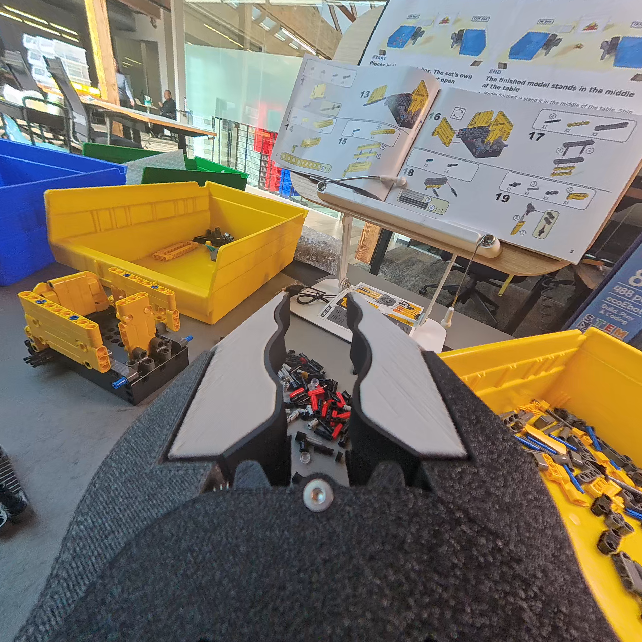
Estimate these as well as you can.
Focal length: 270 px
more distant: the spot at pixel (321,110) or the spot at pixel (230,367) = The spot at pixel (321,110).
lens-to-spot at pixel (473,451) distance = 6.3 cm.
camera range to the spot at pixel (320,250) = 54.3 cm.
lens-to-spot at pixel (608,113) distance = 22.9 cm.
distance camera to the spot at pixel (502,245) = 26.1 cm.
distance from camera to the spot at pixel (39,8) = 379.8 cm.
